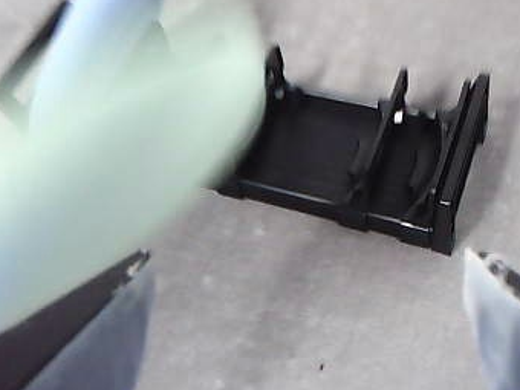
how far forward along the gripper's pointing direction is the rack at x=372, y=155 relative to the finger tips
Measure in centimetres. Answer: The remaining forward travel before the fingers are even with the rack at x=372, y=155 is 36.2 cm.
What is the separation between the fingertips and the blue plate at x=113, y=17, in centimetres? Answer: The gap from the gripper tips to the blue plate at x=113, y=17 is around 42.5 cm.
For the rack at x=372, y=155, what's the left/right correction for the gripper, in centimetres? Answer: The lateral move that lines the hand up with the rack at x=372, y=155 is 3.8 cm to the right.
